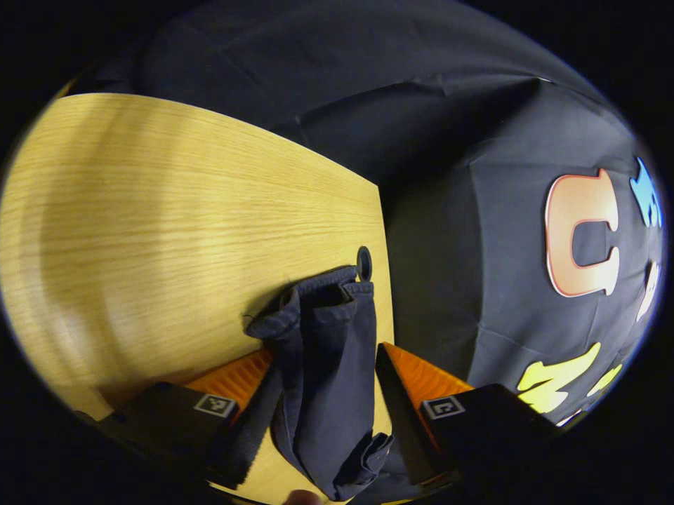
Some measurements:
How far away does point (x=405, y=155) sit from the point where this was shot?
Point (x=405, y=155) sits about 0.409m away.
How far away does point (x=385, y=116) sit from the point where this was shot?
Point (x=385, y=116) sits about 0.397m away.
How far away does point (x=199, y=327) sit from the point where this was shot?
Point (x=199, y=327) sits about 0.096m away.
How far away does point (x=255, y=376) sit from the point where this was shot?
Point (x=255, y=376) sits about 0.085m away.
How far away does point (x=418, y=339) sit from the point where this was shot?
Point (x=418, y=339) sits about 0.432m away.
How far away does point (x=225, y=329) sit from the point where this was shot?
Point (x=225, y=329) sits about 0.110m away.
